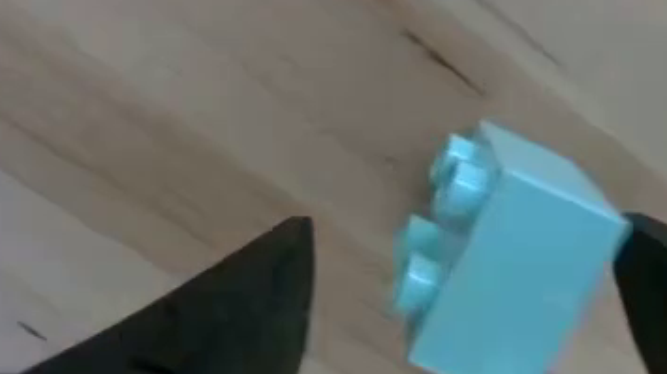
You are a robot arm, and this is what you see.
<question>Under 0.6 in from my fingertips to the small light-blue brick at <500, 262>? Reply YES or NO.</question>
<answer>NO</answer>
